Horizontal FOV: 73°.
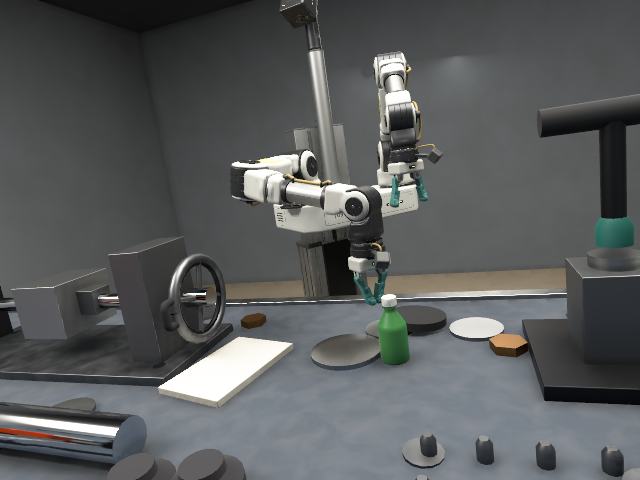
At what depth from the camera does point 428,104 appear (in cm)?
369.9

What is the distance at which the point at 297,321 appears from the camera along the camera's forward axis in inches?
44.37

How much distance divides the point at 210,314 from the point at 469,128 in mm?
3086

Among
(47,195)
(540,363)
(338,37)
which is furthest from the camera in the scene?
(338,37)

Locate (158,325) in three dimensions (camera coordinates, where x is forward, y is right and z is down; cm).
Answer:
(93.7, -35.1, 18.6)

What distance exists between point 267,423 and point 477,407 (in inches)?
13.03

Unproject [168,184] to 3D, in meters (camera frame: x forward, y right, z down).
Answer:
(4.658, -1.638, -0.600)

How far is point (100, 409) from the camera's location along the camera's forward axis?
81.9 centimetres

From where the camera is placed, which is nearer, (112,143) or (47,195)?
(47,195)

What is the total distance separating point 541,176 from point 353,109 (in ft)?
5.564

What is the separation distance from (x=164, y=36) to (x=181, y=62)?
0.309 meters

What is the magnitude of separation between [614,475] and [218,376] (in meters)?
0.646

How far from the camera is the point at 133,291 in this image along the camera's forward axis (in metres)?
0.921

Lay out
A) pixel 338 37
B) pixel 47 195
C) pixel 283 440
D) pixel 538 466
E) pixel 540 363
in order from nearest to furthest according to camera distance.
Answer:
pixel 538 466 < pixel 283 440 < pixel 540 363 < pixel 47 195 < pixel 338 37

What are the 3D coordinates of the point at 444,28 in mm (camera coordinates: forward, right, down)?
(3535, 1022, -1735)

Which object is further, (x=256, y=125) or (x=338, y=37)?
(x=256, y=125)

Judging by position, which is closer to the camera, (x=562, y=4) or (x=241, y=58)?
(x=562, y=4)

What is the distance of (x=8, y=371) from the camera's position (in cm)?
101.8

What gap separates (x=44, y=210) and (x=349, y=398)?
335.9cm

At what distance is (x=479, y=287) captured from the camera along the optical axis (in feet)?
11.394

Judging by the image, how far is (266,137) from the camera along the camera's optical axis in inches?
166.15

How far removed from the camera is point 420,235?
3965 mm

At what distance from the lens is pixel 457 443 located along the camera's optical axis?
0.589 m
